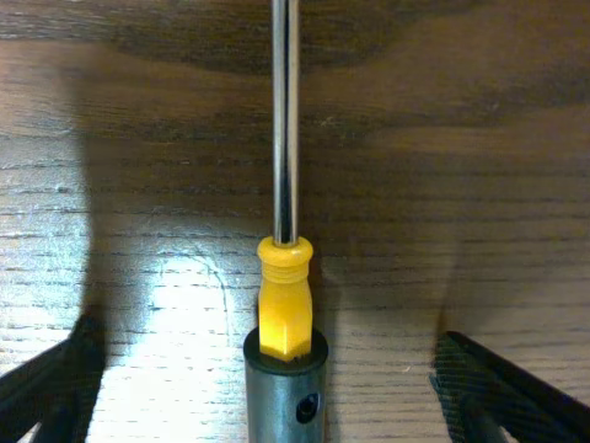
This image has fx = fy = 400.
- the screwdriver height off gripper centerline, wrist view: 1.5 cm up
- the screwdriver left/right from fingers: 0.5 cm right
